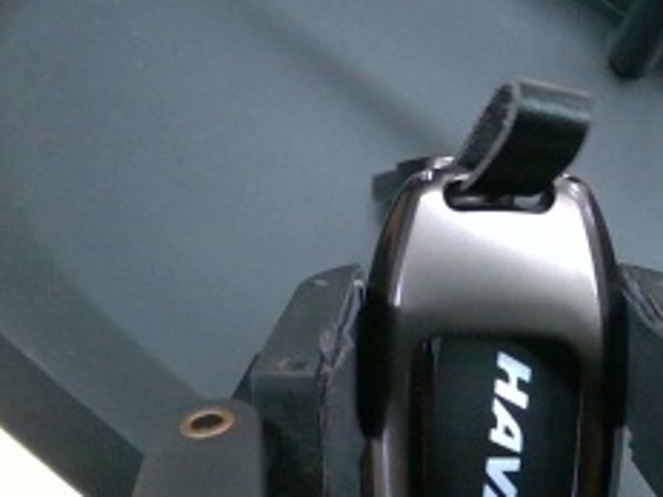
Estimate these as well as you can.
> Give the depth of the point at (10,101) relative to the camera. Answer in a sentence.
Measured from the camera, the point at (10,101) is 0.170 m away.
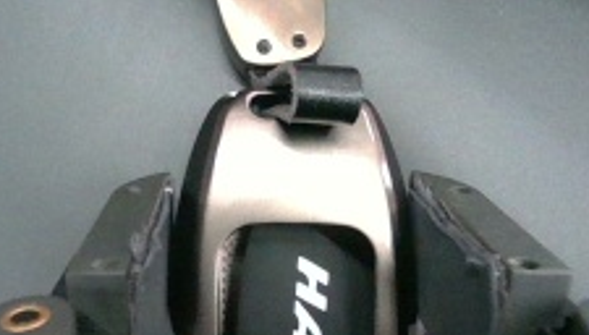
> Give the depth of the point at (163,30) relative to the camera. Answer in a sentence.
Measured from the camera, the point at (163,30) is 0.116 m away.
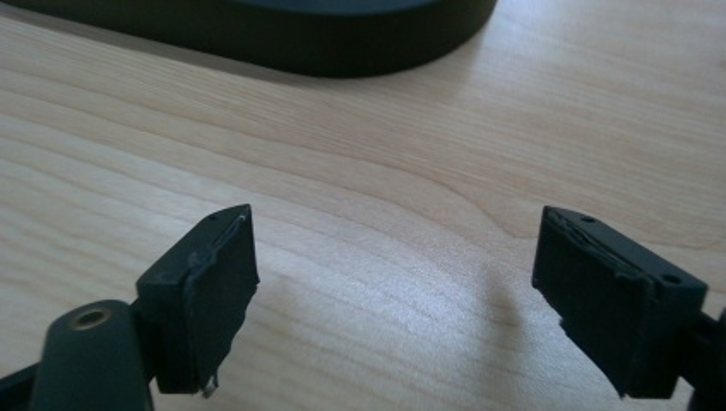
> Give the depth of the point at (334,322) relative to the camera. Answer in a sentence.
Measured from the camera, the point at (334,322) is 0.112 m away.
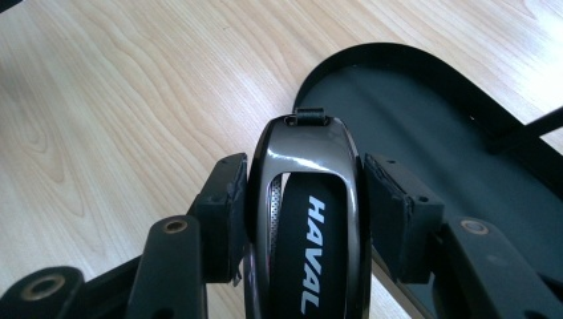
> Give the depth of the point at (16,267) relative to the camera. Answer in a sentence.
Measured from the camera, the point at (16,267) is 0.235 m away.
